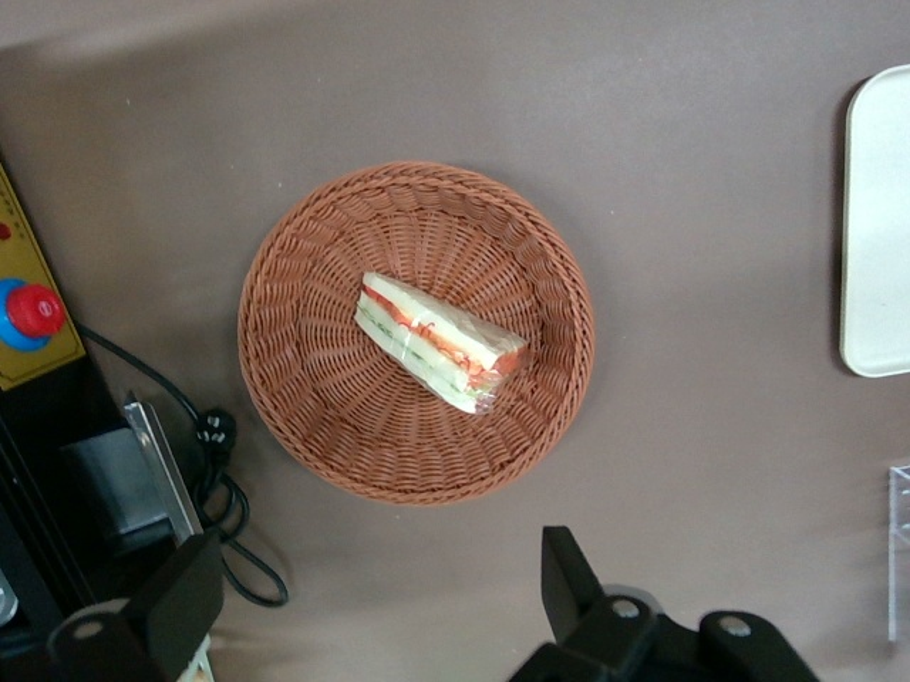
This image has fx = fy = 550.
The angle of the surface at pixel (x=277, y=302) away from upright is 30 degrees.
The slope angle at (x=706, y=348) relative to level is 0 degrees.
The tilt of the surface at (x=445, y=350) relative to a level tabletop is 44 degrees.
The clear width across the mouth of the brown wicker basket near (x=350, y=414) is 10.6 inches.
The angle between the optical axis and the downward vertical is 14 degrees.
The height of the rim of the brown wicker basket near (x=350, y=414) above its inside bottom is 1.9 inches.
